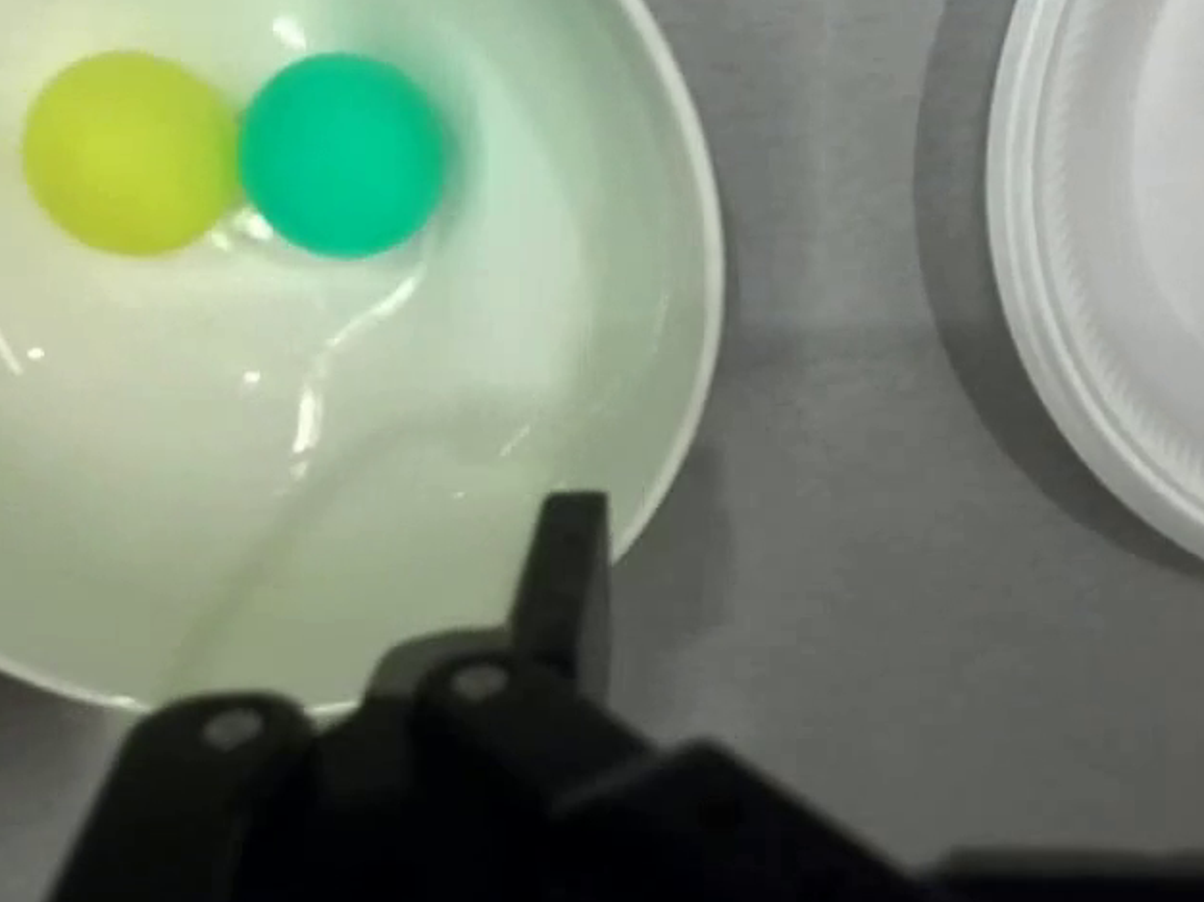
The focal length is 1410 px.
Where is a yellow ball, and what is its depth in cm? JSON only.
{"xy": [127, 145], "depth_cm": 26.8}
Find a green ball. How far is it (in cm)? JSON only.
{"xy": [341, 120], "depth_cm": 26.3}
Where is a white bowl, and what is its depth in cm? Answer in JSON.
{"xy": [187, 466], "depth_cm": 30.1}
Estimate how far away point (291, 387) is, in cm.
30.4
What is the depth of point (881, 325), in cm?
32.3
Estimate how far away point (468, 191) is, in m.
0.291
